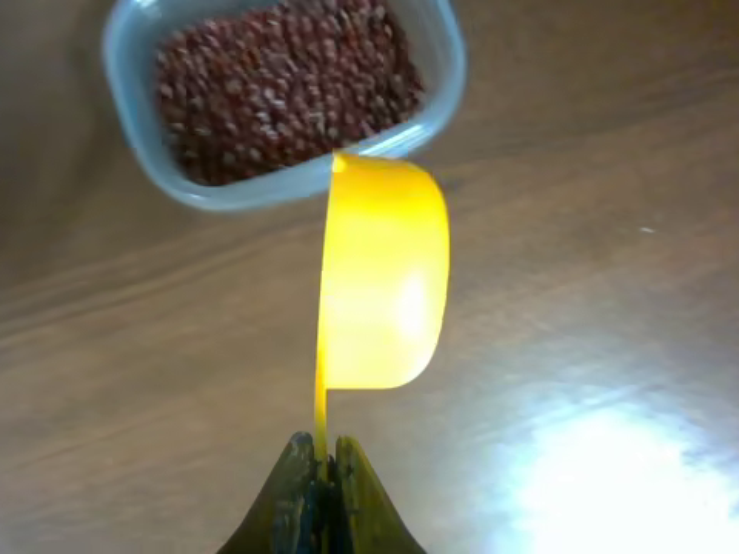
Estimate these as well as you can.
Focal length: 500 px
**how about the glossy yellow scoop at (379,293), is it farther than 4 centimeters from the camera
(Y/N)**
Y

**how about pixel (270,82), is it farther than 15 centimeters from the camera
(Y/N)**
Y

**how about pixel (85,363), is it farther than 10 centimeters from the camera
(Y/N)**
Y

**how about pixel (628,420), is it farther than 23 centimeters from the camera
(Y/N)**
Y

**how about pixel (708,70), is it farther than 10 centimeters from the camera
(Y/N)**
Y

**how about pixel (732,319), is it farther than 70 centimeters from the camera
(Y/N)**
N

